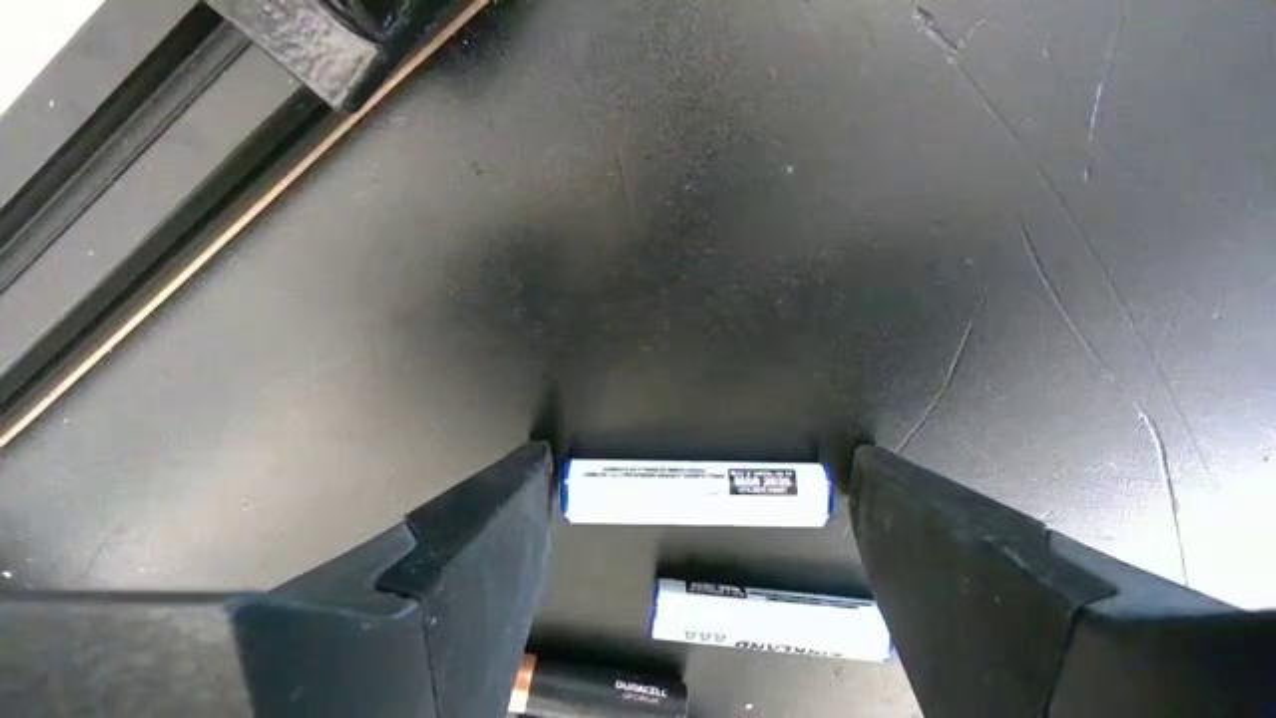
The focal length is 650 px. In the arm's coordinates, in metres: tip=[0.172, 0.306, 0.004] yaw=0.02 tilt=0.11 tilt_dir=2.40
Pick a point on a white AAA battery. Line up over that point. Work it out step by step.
White AAA battery: pixel (696, 491)
Where the gripper would land: (703, 473)
Offset right in the picture ≈ -0.001 m
Offset up in the picture ≈ -0.003 m
Picture right, in the arm's axes = (cos(yaw), sin(yaw)) = (cos(0.02), sin(0.02)) = (1.000, 0.020)
Picture up, in the arm's axes = (-sin(yaw), cos(yaw)) = (-0.020, 1.000)
Move = offset right · picture right + offset up · picture up = -0.001 · (1.000, 0.020) + (-0.003) · (-0.020, 1.000) = (-0.001, -0.003) m
New position = tip + move = (0.172, 0.306) + (-0.001, -0.003) = (0.171, 0.303) m
Length of the move = √((-0.001)² + (-0.003)²) = 0.003 m
Lined up before the move (within 0.02 m)? 0.003 < 0.02, so yes
